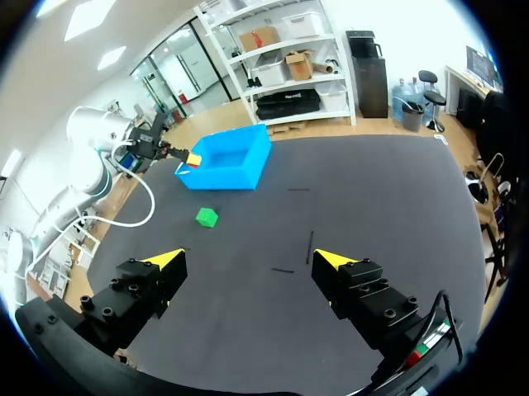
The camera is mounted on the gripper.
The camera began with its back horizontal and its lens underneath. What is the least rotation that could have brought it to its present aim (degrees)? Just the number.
43
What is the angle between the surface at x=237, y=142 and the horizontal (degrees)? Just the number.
85
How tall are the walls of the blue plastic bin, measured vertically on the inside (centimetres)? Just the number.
7.1
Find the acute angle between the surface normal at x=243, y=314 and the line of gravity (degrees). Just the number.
0
